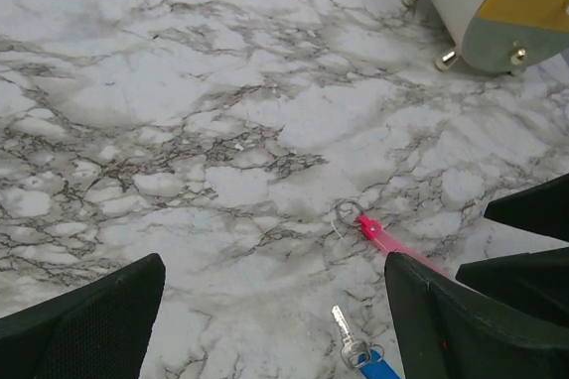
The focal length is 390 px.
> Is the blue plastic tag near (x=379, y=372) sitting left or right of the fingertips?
right
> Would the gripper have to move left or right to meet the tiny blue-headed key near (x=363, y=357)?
right
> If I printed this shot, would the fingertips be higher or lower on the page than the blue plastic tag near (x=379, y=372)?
higher
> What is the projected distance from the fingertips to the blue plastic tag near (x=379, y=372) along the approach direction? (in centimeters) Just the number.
2.1
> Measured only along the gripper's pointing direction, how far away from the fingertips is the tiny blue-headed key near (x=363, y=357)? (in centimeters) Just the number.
3.2
